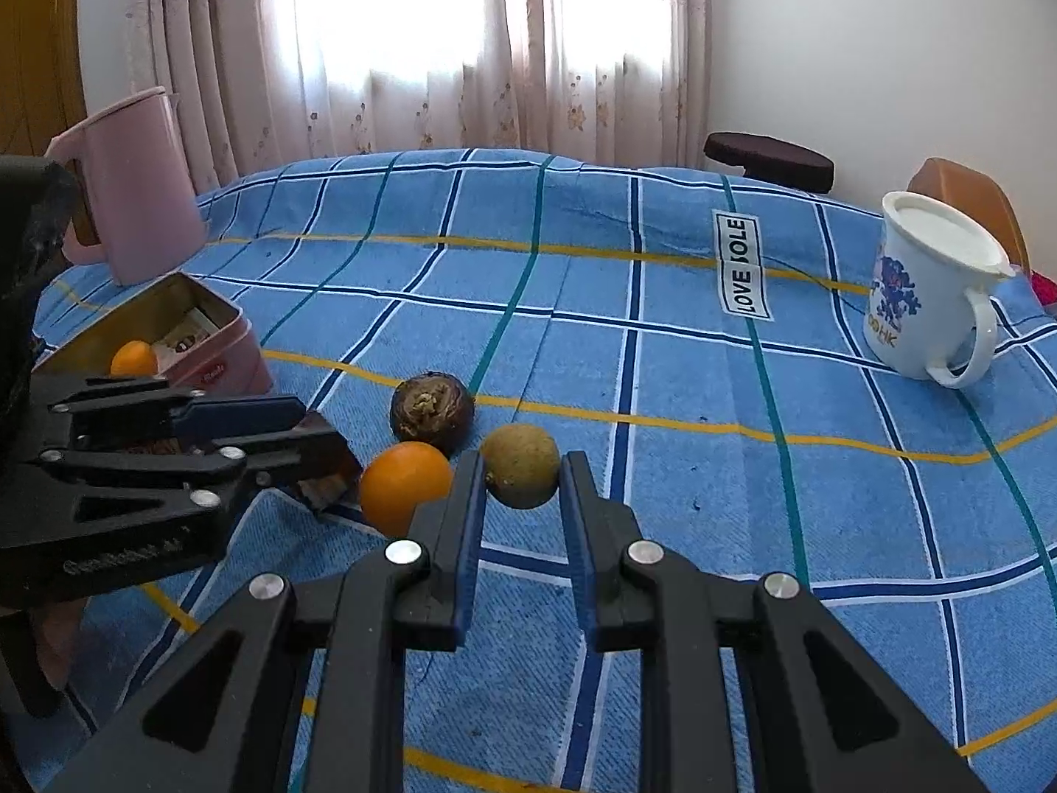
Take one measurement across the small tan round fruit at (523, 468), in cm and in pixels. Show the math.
Real span ≈ 2.5 cm
Opposite edges: (514, 423), (531, 508)
Apparent span = √((531 - 514)² + (508 - 423)²) = 87 px
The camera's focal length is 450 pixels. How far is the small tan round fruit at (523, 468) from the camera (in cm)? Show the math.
Distance = focal length · real span / apparent span = 450 · 2.5 / 87 = 12.9 cm
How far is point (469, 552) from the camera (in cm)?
8.1
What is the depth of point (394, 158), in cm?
41.1
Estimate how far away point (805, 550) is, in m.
0.137
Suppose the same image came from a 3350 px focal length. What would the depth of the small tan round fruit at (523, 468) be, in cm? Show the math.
Distance = focal length · real span / apparent span = 3350 · 2.5 / 87 = 96.3 cm
